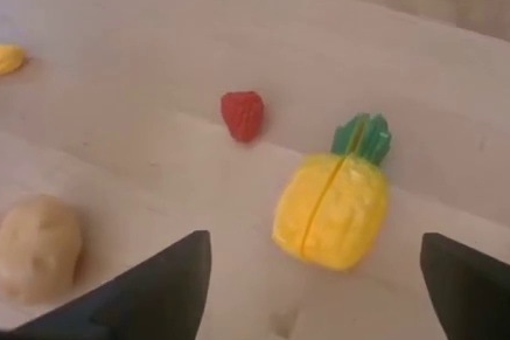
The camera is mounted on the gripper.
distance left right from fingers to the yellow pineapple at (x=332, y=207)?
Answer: 0.8 cm to the right
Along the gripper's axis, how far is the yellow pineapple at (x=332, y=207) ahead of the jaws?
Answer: Around 5.0 cm
